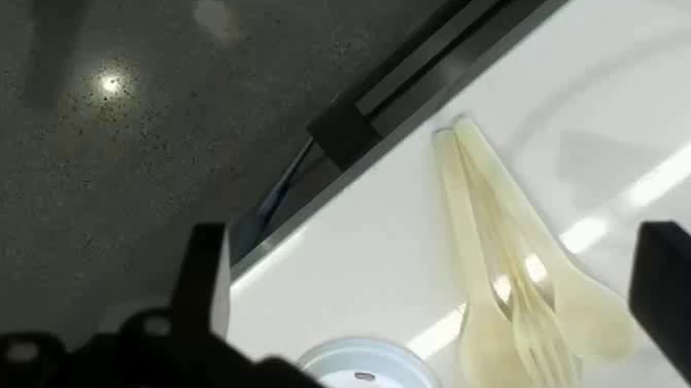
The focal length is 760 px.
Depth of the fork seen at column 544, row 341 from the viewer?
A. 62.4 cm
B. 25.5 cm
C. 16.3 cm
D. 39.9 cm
D
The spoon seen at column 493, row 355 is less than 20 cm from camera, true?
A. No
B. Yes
A
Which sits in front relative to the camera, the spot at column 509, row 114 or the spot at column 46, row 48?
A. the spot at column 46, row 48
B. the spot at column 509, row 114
B
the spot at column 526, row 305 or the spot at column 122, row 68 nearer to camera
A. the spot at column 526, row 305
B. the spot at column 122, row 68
A
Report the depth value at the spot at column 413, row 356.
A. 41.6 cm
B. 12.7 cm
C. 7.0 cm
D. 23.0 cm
A
